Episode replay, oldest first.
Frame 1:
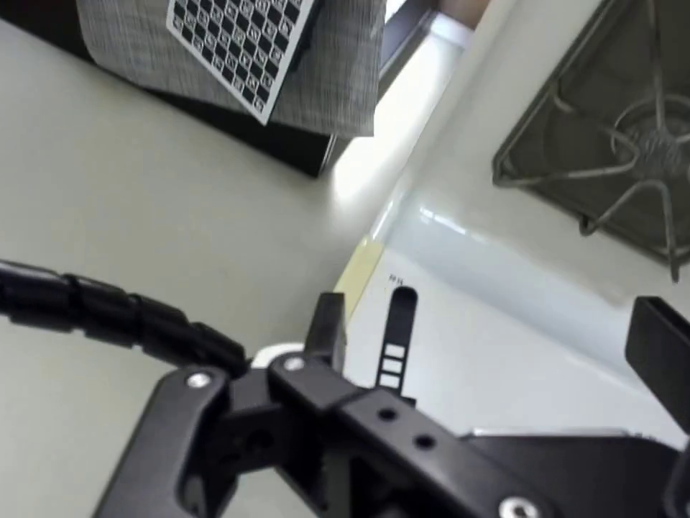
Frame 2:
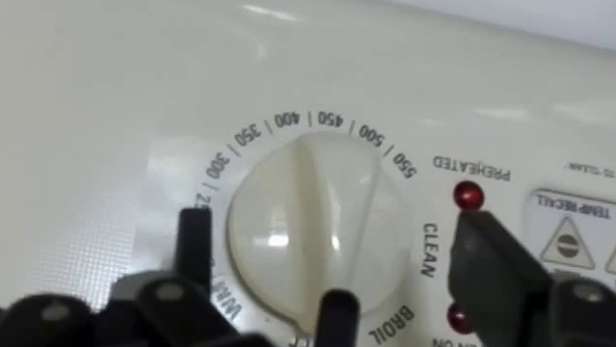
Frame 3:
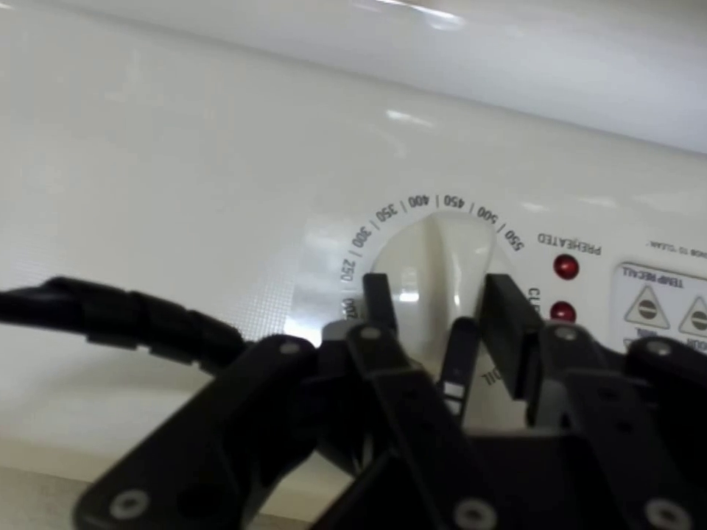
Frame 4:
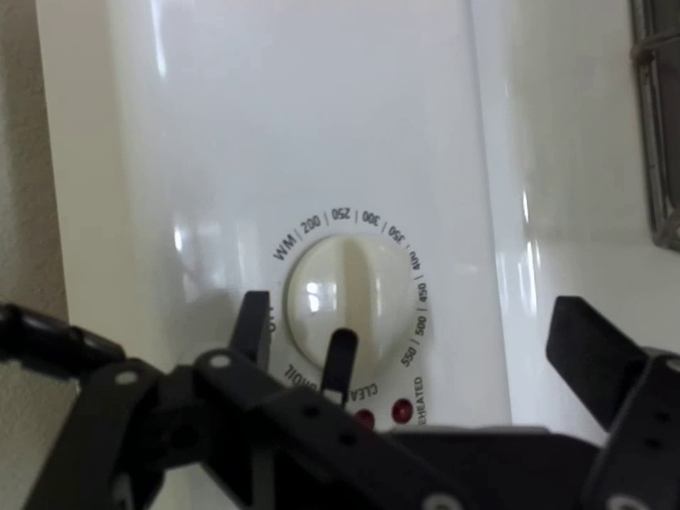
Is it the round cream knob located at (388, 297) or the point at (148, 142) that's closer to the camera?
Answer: The point at (148, 142)
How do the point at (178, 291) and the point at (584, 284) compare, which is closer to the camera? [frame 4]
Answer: The point at (178, 291)
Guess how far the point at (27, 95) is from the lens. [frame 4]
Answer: 0.299 m
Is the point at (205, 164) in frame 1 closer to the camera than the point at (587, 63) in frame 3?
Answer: No
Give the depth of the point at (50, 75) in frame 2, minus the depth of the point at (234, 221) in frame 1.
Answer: -0.556 m
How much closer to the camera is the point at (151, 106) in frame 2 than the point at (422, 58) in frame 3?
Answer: 0.111 m
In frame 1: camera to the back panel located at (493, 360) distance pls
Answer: 0.427 m
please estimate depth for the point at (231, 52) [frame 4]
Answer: 0.170 m
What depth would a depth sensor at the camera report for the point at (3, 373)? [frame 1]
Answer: 0.550 m
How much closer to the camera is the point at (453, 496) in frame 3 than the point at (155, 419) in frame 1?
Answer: 0.027 m
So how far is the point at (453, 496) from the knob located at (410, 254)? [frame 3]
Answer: 0.114 m
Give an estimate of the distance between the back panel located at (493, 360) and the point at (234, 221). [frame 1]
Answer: 0.443 m
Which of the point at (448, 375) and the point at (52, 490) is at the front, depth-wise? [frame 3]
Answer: The point at (448, 375)
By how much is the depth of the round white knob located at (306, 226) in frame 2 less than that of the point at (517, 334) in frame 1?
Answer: 0.250 m
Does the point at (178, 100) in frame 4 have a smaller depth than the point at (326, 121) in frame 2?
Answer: Yes
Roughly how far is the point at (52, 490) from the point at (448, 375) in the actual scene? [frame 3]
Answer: 0.276 m
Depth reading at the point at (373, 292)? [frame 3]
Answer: 0.166 m
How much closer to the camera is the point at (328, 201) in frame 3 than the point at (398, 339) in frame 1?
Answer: 0.228 m
